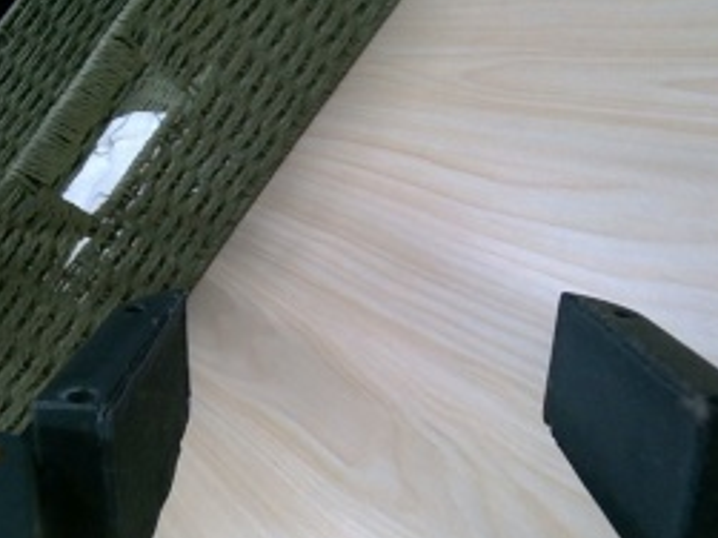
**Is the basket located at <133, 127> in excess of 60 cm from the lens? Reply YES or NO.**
NO

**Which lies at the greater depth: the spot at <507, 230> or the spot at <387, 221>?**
The spot at <387, 221> is further away.

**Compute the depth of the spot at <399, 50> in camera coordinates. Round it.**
Somewhere near 37 cm.

